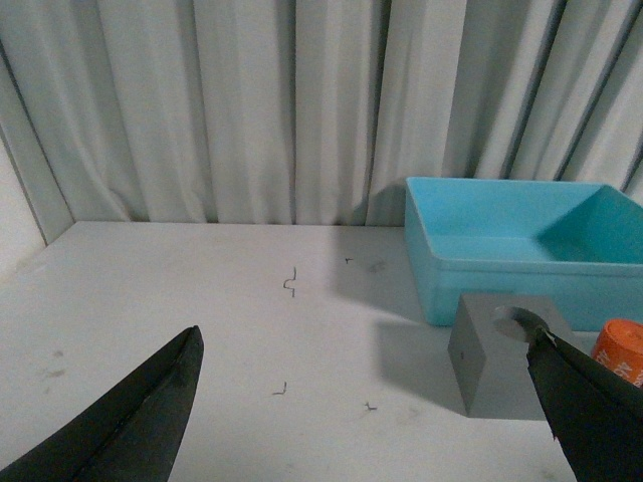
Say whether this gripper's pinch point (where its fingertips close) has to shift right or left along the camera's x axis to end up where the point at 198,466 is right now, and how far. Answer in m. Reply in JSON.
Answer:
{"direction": "left", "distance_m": 0.112}

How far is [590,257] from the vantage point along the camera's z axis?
0.609 metres

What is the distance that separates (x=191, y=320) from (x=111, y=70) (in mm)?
370

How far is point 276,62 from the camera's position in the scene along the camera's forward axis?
544 mm

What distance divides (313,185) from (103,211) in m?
0.365

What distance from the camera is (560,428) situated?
0.290 feet

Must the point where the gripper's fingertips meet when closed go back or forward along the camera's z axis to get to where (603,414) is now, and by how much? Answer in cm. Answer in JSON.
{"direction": "back", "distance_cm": 2.5}

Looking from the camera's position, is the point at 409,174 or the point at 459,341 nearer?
the point at 459,341

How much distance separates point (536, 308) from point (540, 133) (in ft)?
1.081

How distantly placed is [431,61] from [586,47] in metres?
0.204

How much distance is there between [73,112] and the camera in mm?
575

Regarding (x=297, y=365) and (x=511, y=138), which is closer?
(x=297, y=365)

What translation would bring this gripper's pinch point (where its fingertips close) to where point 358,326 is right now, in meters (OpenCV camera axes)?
(0.035, 0.074, 0.380)

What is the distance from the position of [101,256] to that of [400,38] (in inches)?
20.70

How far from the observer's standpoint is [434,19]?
494 mm

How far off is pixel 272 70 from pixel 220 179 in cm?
18.8

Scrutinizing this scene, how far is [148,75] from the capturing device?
542 mm

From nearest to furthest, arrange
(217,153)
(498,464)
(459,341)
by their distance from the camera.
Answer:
(498,464) → (459,341) → (217,153)

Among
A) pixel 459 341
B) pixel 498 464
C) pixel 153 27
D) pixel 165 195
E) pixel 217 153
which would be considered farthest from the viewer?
pixel 165 195

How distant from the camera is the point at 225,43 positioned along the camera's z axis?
516mm

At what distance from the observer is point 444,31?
50.7 cm

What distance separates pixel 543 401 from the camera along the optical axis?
0.094 metres

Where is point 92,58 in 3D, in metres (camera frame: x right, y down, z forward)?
(-0.314, -0.260, 0.546)

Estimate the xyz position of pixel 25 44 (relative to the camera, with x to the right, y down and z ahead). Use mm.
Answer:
(-387, -266, 521)

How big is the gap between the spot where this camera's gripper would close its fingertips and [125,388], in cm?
5.3

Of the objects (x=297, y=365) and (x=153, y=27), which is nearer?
(x=297, y=365)

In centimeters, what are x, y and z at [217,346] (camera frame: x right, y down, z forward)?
(-11.7, 11.2, 45.1)
